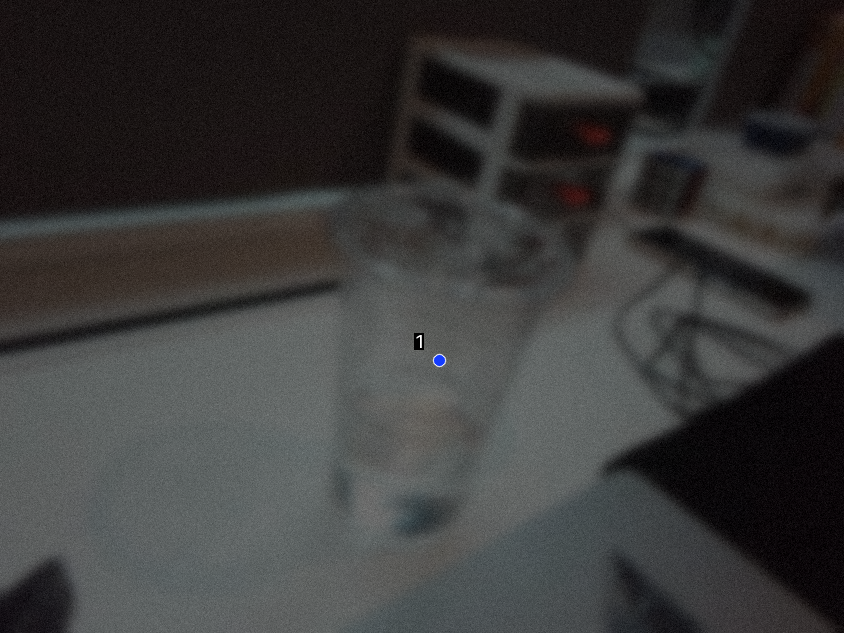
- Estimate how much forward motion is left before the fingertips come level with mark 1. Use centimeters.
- Approx. 13.3 centimetres
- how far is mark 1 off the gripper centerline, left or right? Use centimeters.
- 2.3 centimetres to the right
